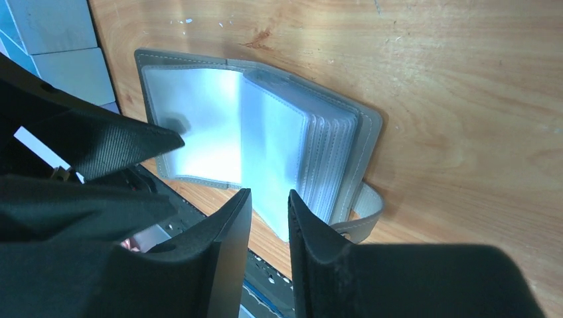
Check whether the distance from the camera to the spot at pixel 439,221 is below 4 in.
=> No.
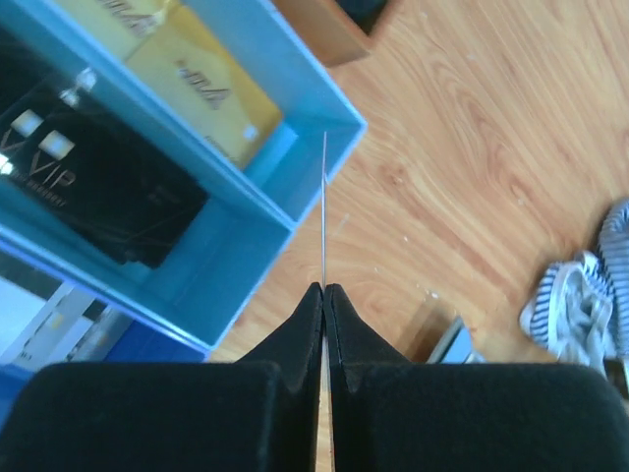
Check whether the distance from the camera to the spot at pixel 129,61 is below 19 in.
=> Yes.
